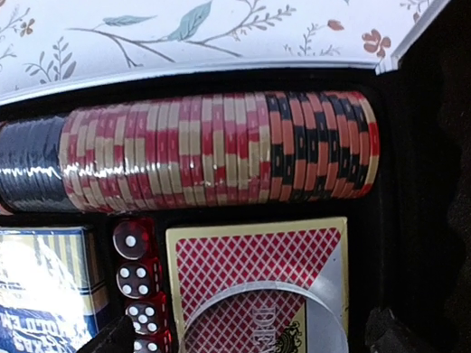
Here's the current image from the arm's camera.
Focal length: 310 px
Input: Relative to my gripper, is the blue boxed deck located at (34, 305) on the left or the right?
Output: left
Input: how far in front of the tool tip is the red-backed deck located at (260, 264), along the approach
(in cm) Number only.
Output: 1.8
